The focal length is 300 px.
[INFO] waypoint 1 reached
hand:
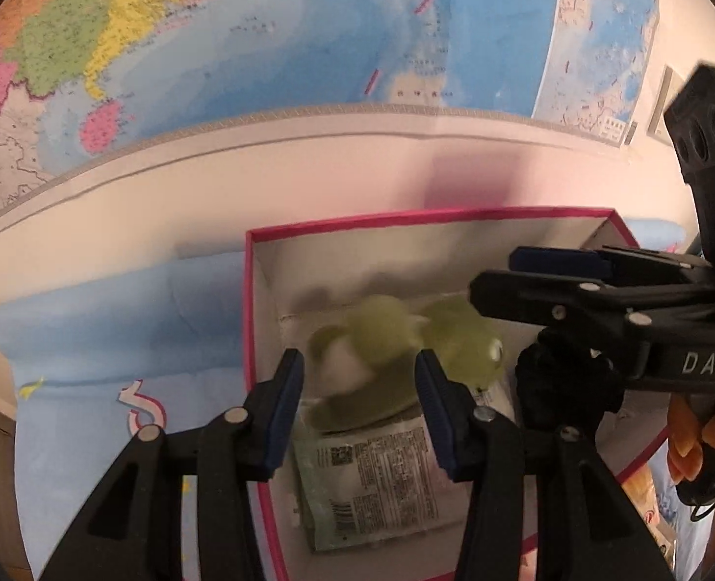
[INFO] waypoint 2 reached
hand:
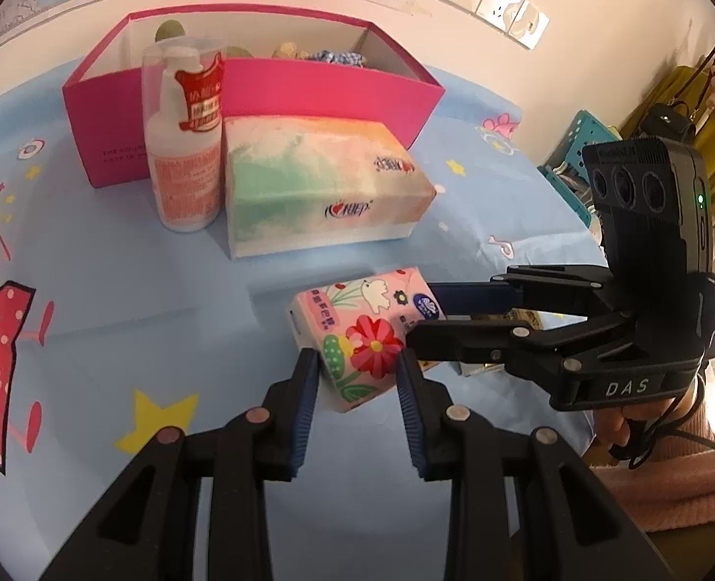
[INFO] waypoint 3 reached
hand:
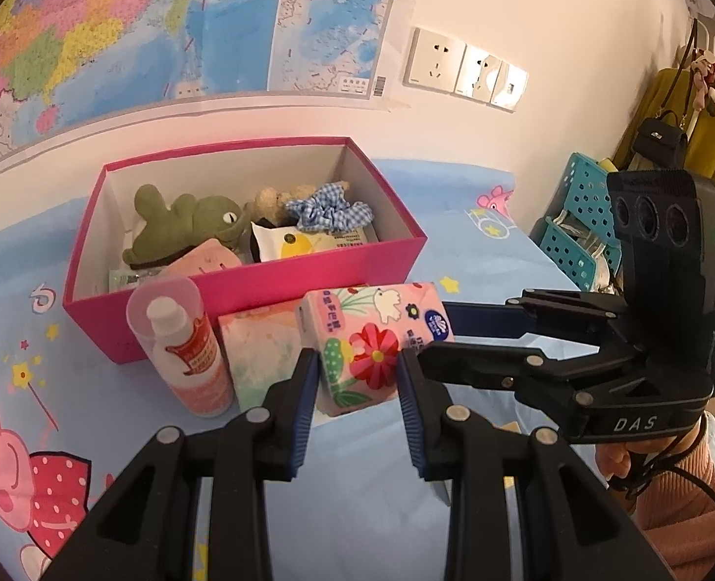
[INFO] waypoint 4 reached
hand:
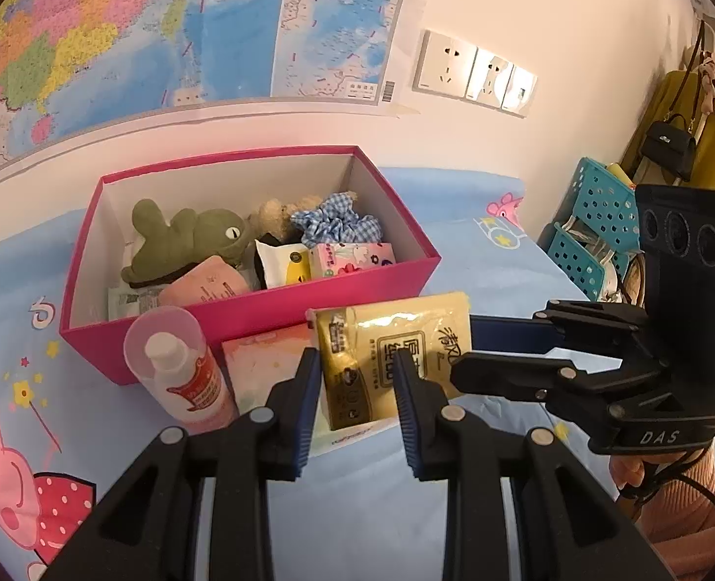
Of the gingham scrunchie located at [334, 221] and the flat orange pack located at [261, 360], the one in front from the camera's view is the flat orange pack.
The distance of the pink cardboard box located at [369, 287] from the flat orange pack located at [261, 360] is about 8.9 cm.
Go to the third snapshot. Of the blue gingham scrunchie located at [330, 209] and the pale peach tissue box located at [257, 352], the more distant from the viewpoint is the blue gingham scrunchie.
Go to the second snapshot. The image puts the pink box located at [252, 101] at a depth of 15.6 cm.
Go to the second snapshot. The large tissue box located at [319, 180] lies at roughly 14.7 cm from the camera.
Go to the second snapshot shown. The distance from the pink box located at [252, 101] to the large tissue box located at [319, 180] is 7.9 cm.
